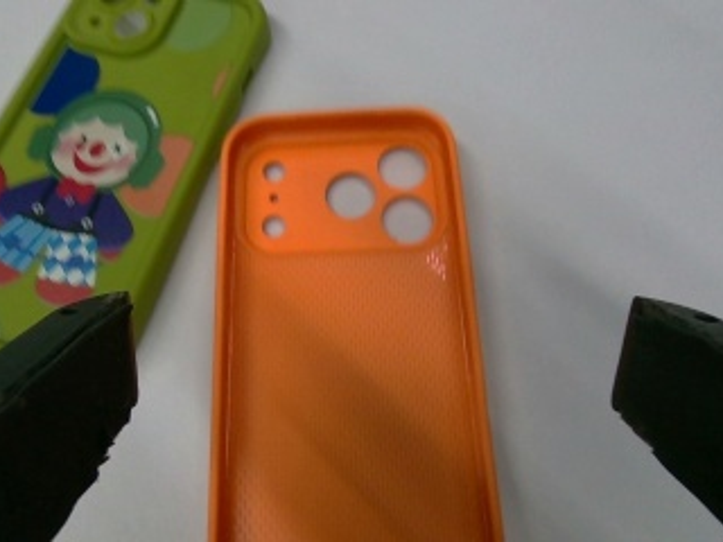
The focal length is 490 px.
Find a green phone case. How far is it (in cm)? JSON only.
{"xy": [73, 170], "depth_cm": 16.1}
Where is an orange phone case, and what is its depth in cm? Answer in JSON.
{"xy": [353, 337], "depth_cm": 14.6}
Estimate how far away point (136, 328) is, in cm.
14.8
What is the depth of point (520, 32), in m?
0.182
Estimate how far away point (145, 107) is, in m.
0.167
